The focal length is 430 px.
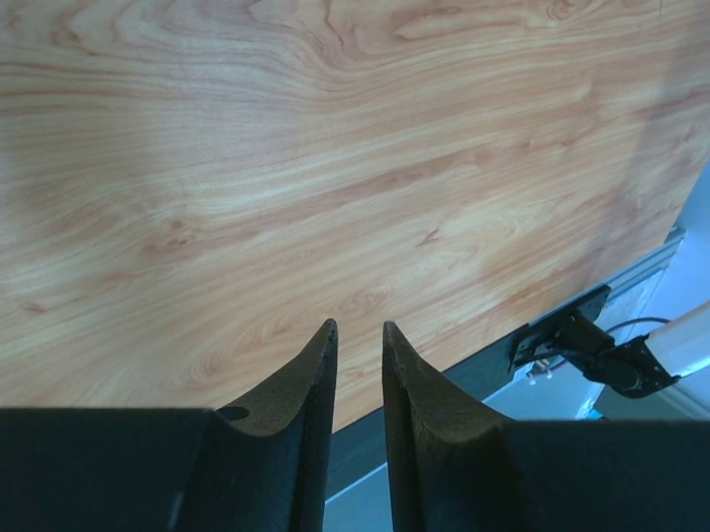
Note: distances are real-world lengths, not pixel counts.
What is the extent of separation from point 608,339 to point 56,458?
628mm

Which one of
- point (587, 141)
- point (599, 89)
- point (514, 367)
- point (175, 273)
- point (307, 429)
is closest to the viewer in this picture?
point (307, 429)

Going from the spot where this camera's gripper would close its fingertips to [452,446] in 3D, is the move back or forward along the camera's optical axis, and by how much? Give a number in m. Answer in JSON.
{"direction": "back", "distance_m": 0.105}

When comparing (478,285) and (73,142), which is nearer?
(73,142)

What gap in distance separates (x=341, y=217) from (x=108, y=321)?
0.149 m

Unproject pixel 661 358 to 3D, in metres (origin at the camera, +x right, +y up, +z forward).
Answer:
(0.336, -0.100, 0.481)

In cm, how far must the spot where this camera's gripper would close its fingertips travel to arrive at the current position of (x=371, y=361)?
26.2

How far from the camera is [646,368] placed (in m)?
0.494

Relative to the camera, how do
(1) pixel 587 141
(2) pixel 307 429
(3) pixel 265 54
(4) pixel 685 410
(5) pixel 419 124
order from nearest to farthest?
1. (2) pixel 307 429
2. (3) pixel 265 54
3. (5) pixel 419 124
4. (1) pixel 587 141
5. (4) pixel 685 410

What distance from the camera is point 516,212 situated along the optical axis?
0.400 metres

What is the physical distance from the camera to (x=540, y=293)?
1.733 feet

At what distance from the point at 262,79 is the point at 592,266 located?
0.518m

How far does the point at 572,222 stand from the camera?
0.473 m

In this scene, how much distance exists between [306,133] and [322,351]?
0.536 ft

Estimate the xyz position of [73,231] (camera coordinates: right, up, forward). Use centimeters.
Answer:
(-13.5, 1.8, 20.0)

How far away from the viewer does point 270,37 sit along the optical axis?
202 millimetres

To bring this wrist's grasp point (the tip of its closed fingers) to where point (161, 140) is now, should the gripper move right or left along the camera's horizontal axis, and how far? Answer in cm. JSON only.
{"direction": "left", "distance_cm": 9.2}

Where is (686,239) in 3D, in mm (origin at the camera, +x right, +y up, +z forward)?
(544, 49, 719)

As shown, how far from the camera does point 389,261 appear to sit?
0.338 m

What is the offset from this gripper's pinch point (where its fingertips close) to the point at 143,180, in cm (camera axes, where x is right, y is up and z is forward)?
(-10.3, 6.3, 5.6)

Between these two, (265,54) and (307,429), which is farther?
(265,54)

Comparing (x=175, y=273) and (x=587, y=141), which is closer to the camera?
(x=175, y=273)

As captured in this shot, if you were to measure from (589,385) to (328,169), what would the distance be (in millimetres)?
876

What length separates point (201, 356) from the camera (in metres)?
0.285

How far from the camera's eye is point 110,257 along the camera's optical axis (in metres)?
0.217

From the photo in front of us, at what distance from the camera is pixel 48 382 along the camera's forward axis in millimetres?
235
